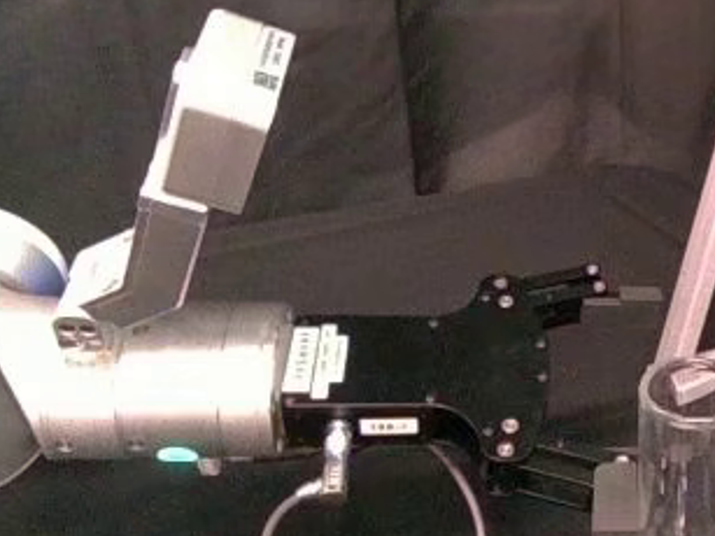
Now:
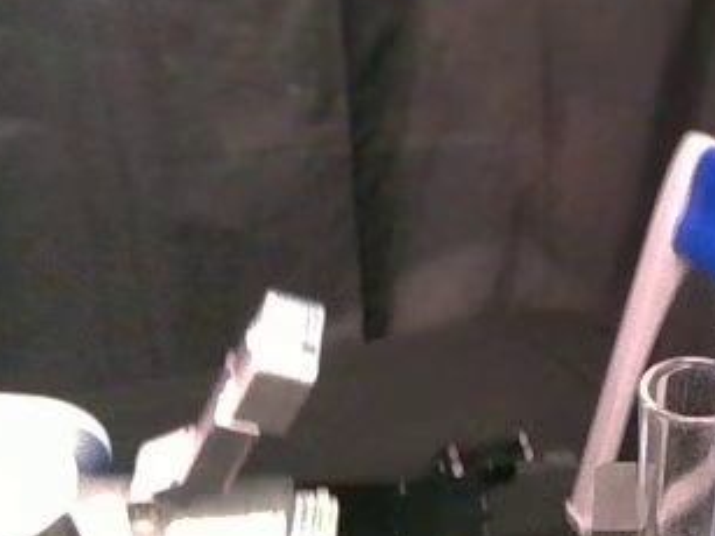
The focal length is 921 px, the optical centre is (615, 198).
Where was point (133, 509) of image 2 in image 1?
[63, 329]
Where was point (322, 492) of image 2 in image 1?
[329, 327]
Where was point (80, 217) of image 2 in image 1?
[82, 45]
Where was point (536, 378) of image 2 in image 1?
[611, 235]
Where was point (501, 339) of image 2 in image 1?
[571, 195]
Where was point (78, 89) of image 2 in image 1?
out of view
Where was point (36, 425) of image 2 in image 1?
out of view
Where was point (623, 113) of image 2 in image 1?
out of view
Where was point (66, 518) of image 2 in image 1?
out of view
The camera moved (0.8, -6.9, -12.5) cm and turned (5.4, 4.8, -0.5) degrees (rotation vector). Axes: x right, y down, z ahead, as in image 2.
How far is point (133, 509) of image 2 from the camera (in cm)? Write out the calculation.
Same point in image 1: (63, 329)
Lens distortion: small
Corrected for the turn = (63, 329) rotated by (-5.4, -4.8, 0.5) degrees = (-61, 424)
Parallax in x = -61 - 133 = -194 px
Pixels from centre = -61 - 615 = -676 px
Depth = (focal length * move right - pixels from centre * move ahead) / parallax = (921 * 0.8 - (-676) * (-12.5)) / (-194) = (736.8 - 8450) / (-194) = -7713.2 / (-194) = 39.8 cm
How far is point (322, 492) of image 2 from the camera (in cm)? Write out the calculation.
Same point in image 1: (329, 327)
Lens distortion: small
Corrected for the turn = (329, 327) rotated by (-5.4, -4.8, 0.5) degrees = (234, 419)
Parallax in x = 234 - 322 = -88 px
Pixels from centre = 234 - 615 = -381 px
Depth = (focal length * move right - pixels from centre * move ahead) / parallax = (921 * 0.8 - (-381) * (-12.5)) / (-88) = (736.8 - 4762.5) / (-88) = -4025.7 / (-88) = 45.7 cm
